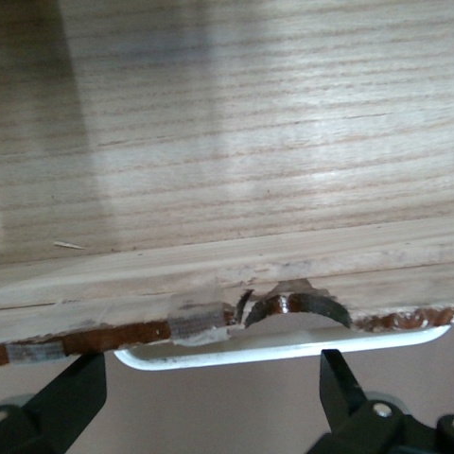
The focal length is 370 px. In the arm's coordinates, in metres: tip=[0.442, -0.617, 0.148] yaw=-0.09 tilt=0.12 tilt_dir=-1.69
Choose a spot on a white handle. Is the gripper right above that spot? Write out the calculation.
White handle: at (280, 343)
Going straight down, the gripper lands at: (214, 355)
Gap right in the image ≈ 0.033 m
Gap up in the image ≈ 0.003 m
Image right, in the arm's axes = (cos(yaw), sin(yaw)) = (cos(-0.09), sin(-0.09)) = (0.996, -0.090)
Image up, in the arm's axes = (-sin(yaw), cos(yaw)) = (0.090, 0.996)
Move = gap right · image right + gap up · image up = 0.033 · (0.996, -0.090) + 0.003 · (0.090, 0.996) = (0.033, 0.000) m
Goal = tip + move = (0.442, -0.617) + (0.033, 0.000) = (0.475, -0.617) m
Length of the move = √(0.033² + 0.000²) = 0.033 m
Lined up (within 0.02 m)? 0.033 ≥ 0.02, so no
